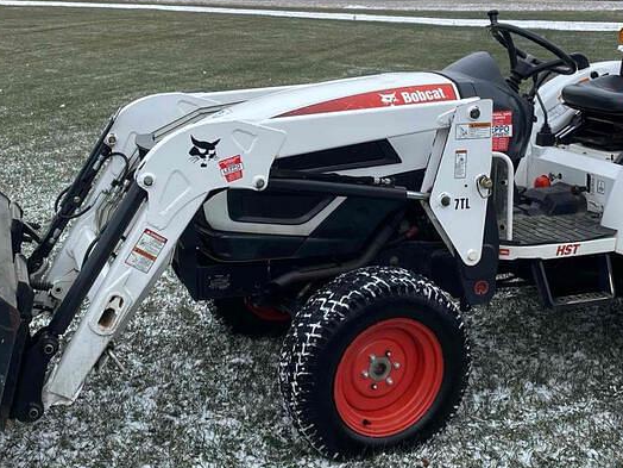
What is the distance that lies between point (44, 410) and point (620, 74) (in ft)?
9.80

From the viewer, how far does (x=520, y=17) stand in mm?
30091

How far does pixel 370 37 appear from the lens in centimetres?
2017

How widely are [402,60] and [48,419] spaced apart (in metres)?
12.9

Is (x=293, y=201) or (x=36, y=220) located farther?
(x=36, y=220)

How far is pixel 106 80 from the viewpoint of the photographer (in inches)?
470

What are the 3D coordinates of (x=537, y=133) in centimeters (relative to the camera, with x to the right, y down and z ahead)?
(108, -48, 391)

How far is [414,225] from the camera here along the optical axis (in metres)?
3.23

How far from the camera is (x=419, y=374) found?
304cm

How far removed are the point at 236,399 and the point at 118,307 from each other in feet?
2.94

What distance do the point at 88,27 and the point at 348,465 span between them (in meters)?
18.9

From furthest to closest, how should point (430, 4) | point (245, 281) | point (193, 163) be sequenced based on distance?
point (430, 4) > point (245, 281) > point (193, 163)

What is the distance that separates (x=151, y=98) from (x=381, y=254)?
112 centimetres

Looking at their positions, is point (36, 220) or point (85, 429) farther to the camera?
point (36, 220)

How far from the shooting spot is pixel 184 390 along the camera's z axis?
3.48 m

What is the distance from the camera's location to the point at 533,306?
4193 millimetres

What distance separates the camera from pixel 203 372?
3617 mm

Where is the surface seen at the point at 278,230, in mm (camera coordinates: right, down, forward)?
(-118, -16, 3054)

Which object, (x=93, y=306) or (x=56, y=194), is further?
(x=56, y=194)

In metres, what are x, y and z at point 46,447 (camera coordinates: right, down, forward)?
(-0.93, 0.75, 3.06)

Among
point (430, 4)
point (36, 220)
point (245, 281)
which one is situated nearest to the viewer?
point (245, 281)

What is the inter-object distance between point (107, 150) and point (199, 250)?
66 cm

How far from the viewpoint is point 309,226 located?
3086mm
